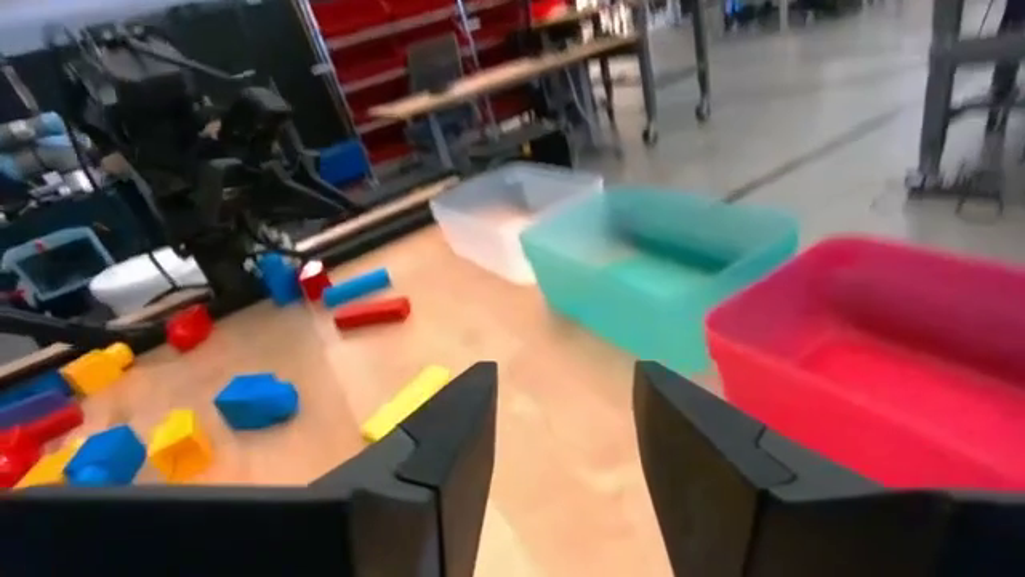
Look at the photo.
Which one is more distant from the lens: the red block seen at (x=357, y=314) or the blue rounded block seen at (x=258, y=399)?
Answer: the red block
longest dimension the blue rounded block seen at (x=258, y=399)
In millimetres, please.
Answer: approx. 61 mm
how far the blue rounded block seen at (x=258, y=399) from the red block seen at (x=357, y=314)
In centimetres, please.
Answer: approx. 13.5 cm
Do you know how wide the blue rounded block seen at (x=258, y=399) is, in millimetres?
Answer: approx. 42 mm
